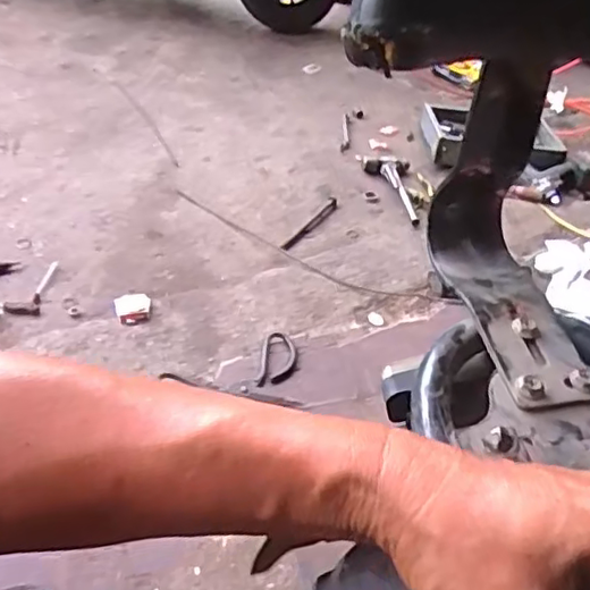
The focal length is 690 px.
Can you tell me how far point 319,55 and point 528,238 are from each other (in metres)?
1.067

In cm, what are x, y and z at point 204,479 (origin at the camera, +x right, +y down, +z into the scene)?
(-3.1, 6.5, 24.3)

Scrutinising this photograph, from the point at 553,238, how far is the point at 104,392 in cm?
132.8

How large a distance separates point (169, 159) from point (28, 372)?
137.1 cm

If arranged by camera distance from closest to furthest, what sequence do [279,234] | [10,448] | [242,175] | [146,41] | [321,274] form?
[10,448] < [321,274] < [279,234] < [242,175] < [146,41]

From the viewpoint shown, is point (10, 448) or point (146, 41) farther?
point (146, 41)

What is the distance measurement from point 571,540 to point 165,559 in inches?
27.48

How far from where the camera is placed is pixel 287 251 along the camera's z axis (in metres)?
1.352

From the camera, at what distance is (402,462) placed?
238 millimetres

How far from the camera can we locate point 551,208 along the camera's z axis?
1540 millimetres

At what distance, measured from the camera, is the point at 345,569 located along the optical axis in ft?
1.854

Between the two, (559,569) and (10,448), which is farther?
(10,448)

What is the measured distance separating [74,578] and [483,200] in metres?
0.660

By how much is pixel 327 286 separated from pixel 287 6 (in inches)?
56.03

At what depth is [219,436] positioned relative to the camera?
24.7cm

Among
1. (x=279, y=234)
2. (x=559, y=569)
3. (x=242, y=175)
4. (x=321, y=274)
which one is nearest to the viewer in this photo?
(x=559, y=569)

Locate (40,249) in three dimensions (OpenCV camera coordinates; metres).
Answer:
(-0.464, -0.084, 1.288)

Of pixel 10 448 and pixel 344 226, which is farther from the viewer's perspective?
pixel 344 226

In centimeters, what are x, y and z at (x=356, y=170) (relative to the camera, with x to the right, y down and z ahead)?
(14.8, -29.3, 161.0)

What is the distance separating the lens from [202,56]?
79.85 inches

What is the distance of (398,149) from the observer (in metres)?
1.721

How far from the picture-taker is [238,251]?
4.457 feet

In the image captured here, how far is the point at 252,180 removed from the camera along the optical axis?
5.162ft
